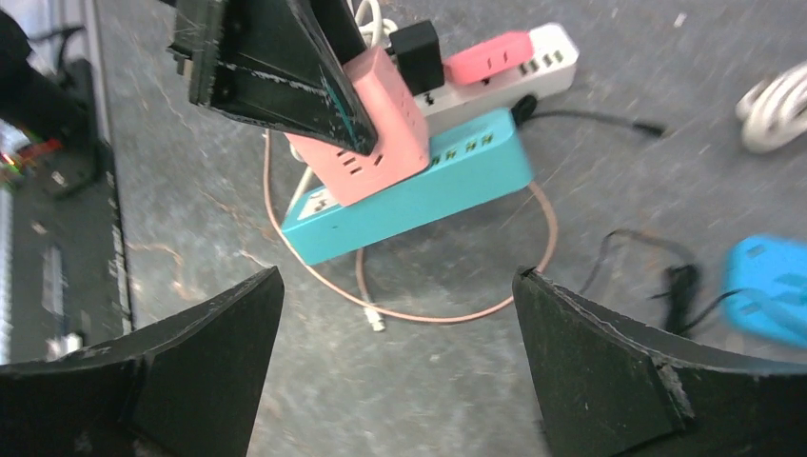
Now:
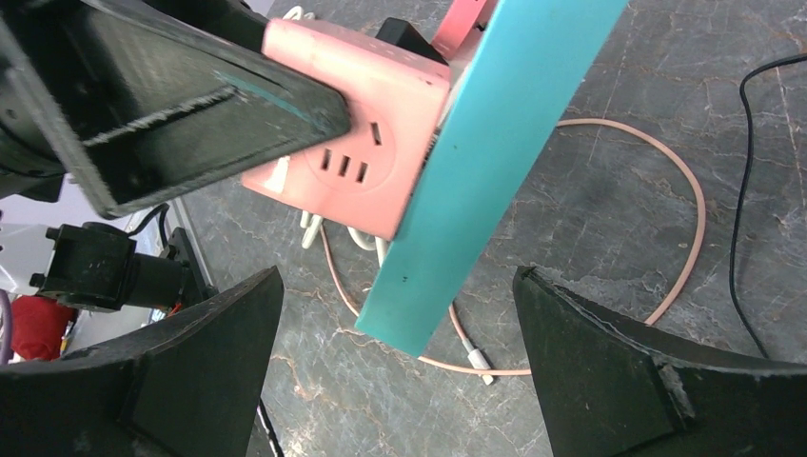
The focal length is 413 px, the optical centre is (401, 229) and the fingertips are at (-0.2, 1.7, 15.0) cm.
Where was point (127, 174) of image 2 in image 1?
[224, 86]
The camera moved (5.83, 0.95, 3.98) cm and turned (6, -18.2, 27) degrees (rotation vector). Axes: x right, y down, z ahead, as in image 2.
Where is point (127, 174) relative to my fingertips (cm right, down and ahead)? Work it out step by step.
Same point in image 1: (224, 86)
Lens distortion: small
Without the rotation = (224, 86) rotated by (-6, 18.2, -27) degrees = (333, 198)
Parallax in x = 333 - 127 = 206 px
Pixels from centre = 333 - 401 = -68 px
Depth = (focal length × move right - pixels from centre × move ahead) / parallax = (413 × 5.83 - (-68) × 3.98) / 206 = (2407.79 - (-270.64)) / 206 = 2678.43 / 206 = 13.0 cm
Right of the camera = (x - centre x) × depth / focal length = (127 - 401) × 13.0 / 413 = -8.6 cm
Down from the camera = (y - centre y) × depth / focal length = (174 - 229) × 13.0 / 413 = -1.7 cm
From the fingertips = (right, down, depth) - fingertips = (-8.6, -1.7, 13.0) - (-0.2, 1.7, 15.0) = (-8.4, -3.4, -2.0) cm
If I closed now, would that point be between the fingertips? no
